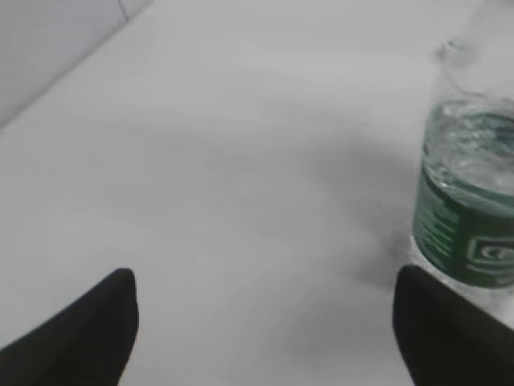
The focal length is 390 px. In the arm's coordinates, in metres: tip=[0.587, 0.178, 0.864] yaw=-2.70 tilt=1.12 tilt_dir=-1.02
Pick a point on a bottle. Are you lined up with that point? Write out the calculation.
Bottle: pixel (463, 223)
Where the gripper would land if lowered straight down: below the image
Gap right in the image ≈ 0.076 m
Gap up in the image ≈ 0.045 m
Image right, in the arm's axes = (cos(yaw), sin(yaw)) = (cos(-2.70), sin(-2.70)) = (-0.904, -0.427)
Image up, in the arm's axes = (-sin(yaw), cos(yaw)) = (0.427, -0.904)
Move = gap right · image right + gap up · image up = 0.076 · (-0.904, -0.427) + 0.045 · (0.427, -0.904) = (-0.049, -0.073) m
Target = tip + move = (0.587, 0.178) + (-0.049, -0.073) = (0.538, 0.105) m
Length of the move = √((-0.049)² + (-0.073)²) = 0.088 m
Lined up (within 0.02 m)? 0.088 ≥ 0.02, so no
